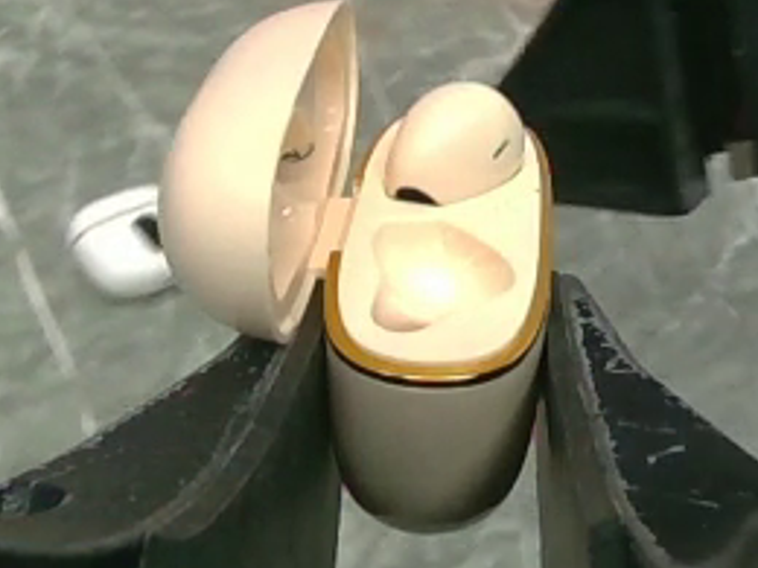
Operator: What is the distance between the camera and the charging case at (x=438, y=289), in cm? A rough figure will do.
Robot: Looks like 12 cm.
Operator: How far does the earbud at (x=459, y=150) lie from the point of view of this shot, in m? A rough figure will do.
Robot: Looks like 0.13 m.
